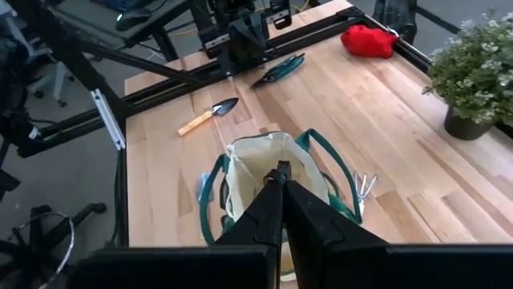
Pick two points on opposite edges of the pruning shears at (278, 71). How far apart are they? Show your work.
Real size ≈ 16.8 cm
Endpoints: (251, 88), (304, 56)
Size in pixels = √((304 − 251)² + (88 − 56)²) = 62 px
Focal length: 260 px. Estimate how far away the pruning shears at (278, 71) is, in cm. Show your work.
Distance from the camera = focal length × real size / size in pixels = 260 × 16.8 / 62 = 70.5 cm
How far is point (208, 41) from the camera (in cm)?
48.7
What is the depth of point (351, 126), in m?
0.555
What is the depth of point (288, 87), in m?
0.667
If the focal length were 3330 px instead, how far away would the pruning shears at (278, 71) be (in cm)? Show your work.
Distance from the camera = focal length × real size / size in pixels = 3330 × 16.8 / 62 = 902.3 cm
